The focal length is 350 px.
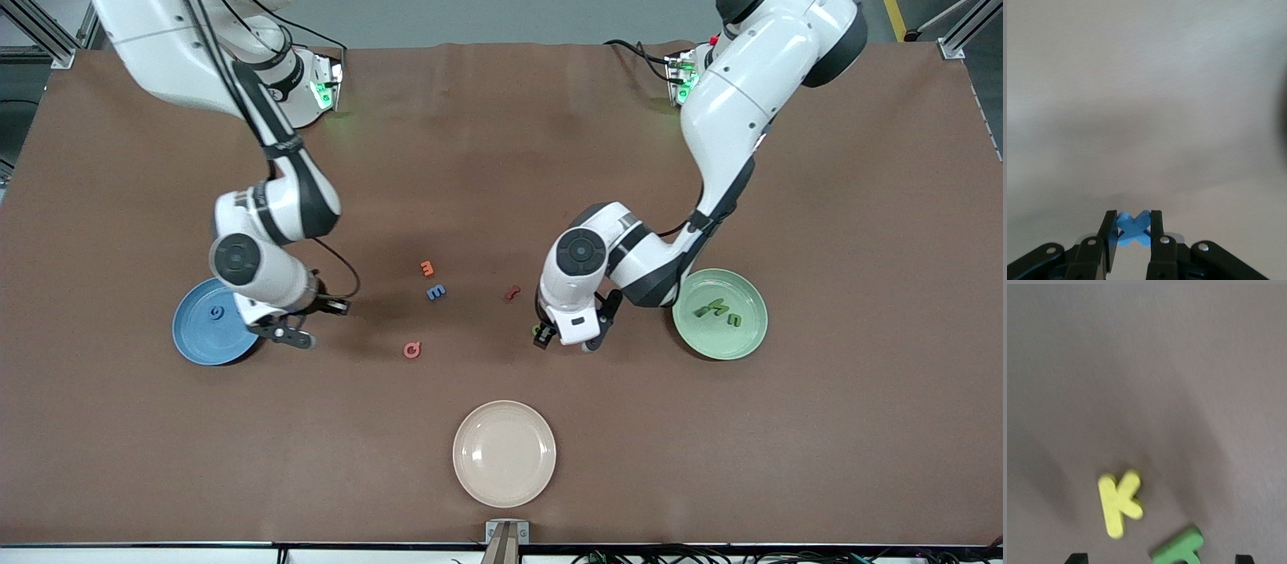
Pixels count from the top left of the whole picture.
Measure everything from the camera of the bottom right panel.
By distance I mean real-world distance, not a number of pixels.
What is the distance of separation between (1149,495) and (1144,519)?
1.4 centimetres

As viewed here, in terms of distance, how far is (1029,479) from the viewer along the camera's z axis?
19.5cm

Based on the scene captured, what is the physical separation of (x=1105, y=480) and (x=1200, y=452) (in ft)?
0.171

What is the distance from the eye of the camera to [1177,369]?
0.600 feet

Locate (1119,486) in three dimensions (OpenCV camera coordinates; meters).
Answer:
(-0.014, 0.033, 0.184)

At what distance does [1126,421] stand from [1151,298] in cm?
6.4

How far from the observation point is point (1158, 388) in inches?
7.27

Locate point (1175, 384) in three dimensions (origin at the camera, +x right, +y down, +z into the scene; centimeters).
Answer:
(1.5, -2.0, 18.4)

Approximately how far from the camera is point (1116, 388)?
186 millimetres

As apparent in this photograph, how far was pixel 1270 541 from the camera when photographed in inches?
7.46

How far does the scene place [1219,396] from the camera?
0.600ft

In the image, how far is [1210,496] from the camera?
0.620 feet

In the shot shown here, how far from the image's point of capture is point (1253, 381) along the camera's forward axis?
18.1cm

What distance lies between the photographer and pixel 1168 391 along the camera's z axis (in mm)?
184

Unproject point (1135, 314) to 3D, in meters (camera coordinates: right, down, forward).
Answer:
(-0.005, -0.055, 0.182)

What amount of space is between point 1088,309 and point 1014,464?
0.090 metres

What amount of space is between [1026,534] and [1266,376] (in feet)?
0.518

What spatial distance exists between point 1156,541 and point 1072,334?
0.393 ft
